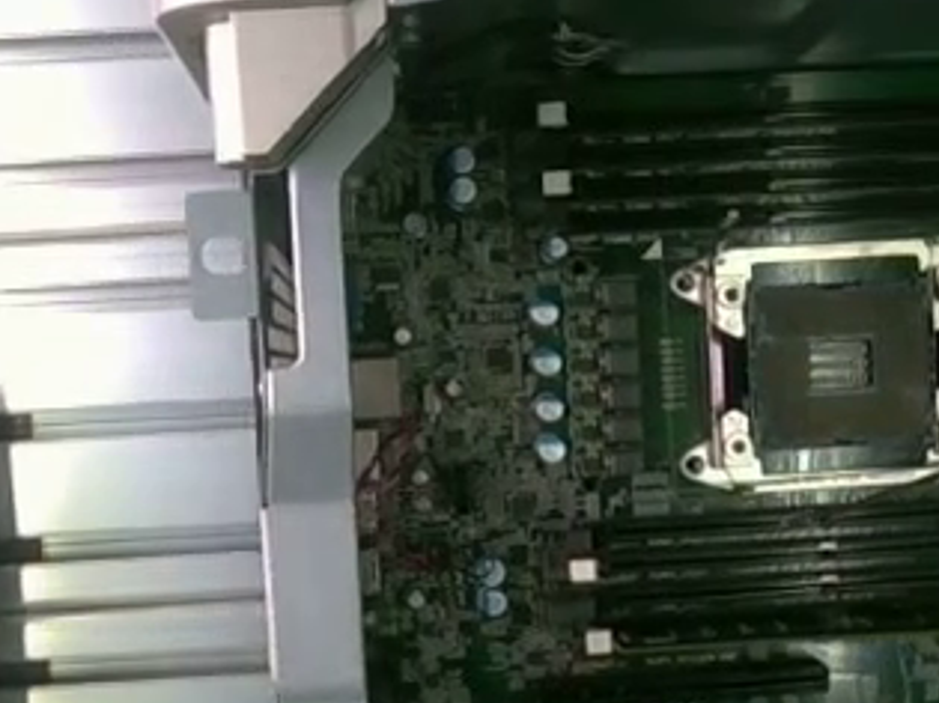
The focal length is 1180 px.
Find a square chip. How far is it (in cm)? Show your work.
Location: (845, 364)
Edge pixels: (836, 260), (845, 465)
Size in pixels = √((845 - 836)² + (465 - 260)²) = 205 px
Physical size ≈ 6.3 cm
Distance from the camera = focal length · physical size / size in pixels = 1180 · 6.3 / 205 = 36.3 cm
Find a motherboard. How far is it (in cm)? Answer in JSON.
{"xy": [818, 430], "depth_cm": 36.0}
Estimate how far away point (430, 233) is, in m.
0.357
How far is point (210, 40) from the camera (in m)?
0.217
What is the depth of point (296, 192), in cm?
22.3
